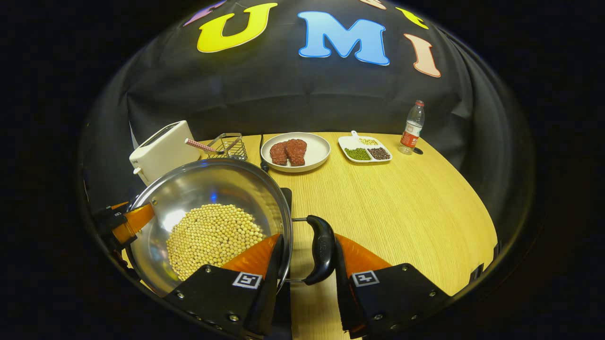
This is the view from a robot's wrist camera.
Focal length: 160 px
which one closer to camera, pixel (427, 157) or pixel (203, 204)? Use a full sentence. From the camera's viewpoint, the closer of pixel (427, 157) and pixel (203, 204) is pixel (203, 204).
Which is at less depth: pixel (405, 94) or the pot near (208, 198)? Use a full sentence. Comparing how far pixel (405, 94) and the pot near (208, 198) are from the camera, the nearer is the pot near (208, 198).
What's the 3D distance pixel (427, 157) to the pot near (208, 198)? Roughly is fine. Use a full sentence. The estimated distance from the pot near (208, 198) to pixel (427, 157) is 69 cm.
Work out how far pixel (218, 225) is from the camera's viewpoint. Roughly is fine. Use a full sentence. Relative to the camera, pixel (218, 225) sits at a depth of 19 cm.
